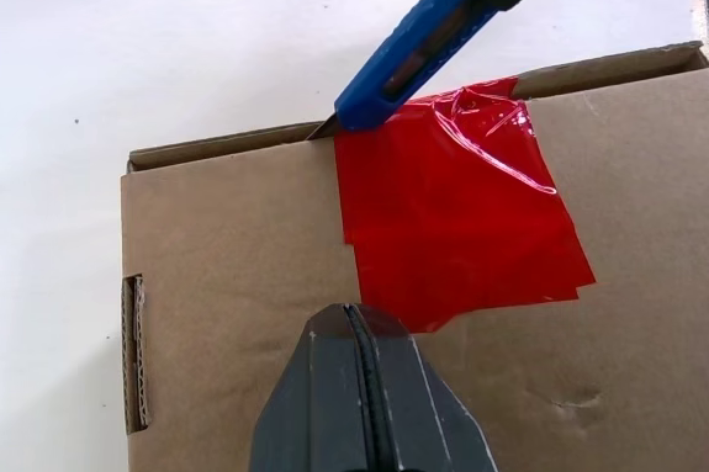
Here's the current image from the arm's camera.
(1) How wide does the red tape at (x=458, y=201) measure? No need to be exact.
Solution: 5 centimetres
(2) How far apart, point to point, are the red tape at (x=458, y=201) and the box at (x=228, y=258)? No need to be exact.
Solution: 5 centimetres
